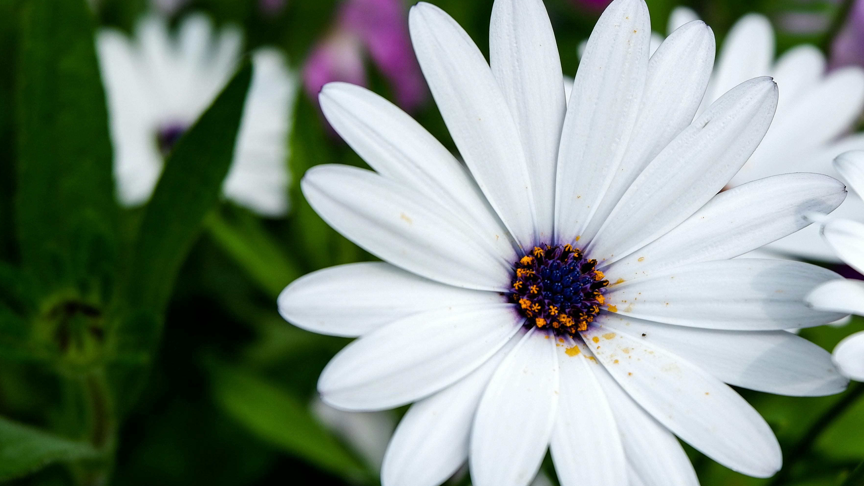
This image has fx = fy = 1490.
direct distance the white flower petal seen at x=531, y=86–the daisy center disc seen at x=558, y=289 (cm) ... 2.3
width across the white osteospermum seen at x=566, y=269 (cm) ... 6.1
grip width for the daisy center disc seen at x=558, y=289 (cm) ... 1.1
